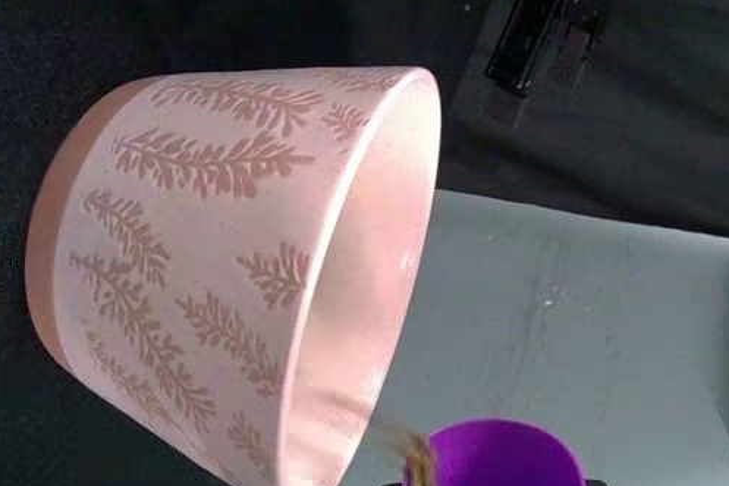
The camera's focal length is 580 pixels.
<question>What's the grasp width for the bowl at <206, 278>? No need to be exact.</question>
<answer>0.10 metres</answer>
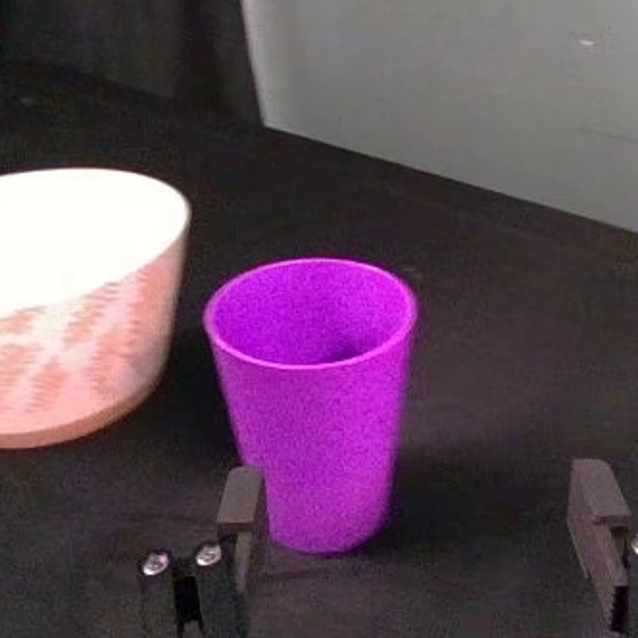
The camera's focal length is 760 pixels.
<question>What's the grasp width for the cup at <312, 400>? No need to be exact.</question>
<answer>0.06 metres</answer>
